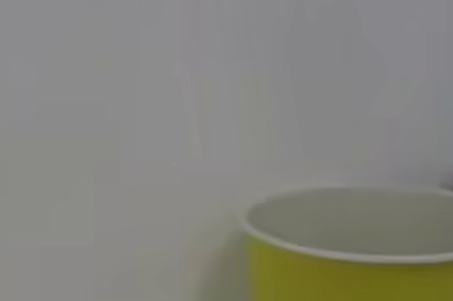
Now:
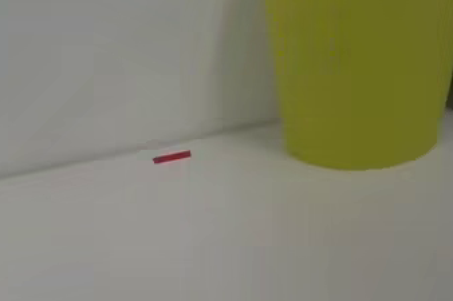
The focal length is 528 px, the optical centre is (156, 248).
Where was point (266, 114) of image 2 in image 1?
out of view
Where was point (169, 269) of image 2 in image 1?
out of view
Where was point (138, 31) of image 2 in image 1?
out of view
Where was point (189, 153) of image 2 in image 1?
out of view
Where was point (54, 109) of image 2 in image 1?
out of view
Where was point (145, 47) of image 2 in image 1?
out of view
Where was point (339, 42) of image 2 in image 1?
out of view
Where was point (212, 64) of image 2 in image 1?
out of view
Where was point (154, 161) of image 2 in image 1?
out of view
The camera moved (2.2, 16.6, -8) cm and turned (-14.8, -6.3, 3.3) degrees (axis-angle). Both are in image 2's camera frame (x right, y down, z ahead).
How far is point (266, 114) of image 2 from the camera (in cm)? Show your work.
In image 1: out of view, so can't triangulate
Depth by eye: about 66.1 cm
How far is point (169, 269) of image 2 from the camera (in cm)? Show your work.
In image 1: out of view, so can't triangulate
Depth by eye: about 43.8 cm
